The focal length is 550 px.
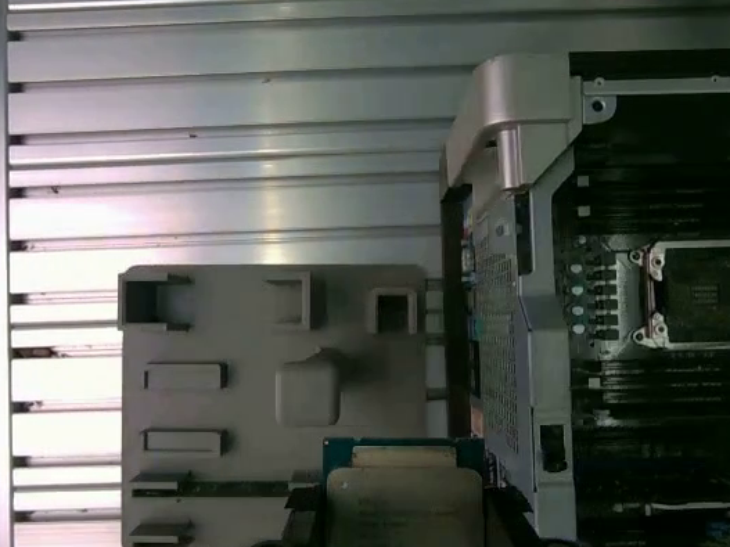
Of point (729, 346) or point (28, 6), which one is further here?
point (28, 6)

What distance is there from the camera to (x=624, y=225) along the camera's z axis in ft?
1.243

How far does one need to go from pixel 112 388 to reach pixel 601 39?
44.5 cm

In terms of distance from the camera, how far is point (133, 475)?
38.5 cm

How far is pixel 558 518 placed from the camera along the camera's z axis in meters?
0.220

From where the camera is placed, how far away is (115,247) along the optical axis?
407 mm

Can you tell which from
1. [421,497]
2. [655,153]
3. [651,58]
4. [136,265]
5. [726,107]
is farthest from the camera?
[136,265]

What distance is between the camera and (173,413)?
387 millimetres

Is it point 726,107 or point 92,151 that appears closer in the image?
point 726,107

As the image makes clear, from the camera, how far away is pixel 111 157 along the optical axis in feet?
1.353

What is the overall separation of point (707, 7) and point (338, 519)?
463 mm

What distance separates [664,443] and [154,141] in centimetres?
42.4

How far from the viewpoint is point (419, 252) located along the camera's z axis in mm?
400

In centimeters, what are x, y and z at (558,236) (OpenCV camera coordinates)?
(13.5, -2.6, 38.0)

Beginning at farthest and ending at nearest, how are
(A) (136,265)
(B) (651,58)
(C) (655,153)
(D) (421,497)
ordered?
(A) (136,265) → (C) (655,153) → (B) (651,58) → (D) (421,497)

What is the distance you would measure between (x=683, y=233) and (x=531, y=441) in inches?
9.31

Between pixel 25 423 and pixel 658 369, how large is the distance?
0.455 meters

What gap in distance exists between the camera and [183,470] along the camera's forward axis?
0.385 meters

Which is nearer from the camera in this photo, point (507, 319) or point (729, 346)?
point (507, 319)

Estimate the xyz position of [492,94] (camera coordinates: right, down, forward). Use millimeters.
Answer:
(55, -77, 240)

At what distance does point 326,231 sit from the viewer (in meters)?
0.404

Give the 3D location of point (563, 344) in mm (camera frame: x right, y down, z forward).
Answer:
(83, 30, 226)

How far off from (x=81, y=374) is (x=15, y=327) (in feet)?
0.200
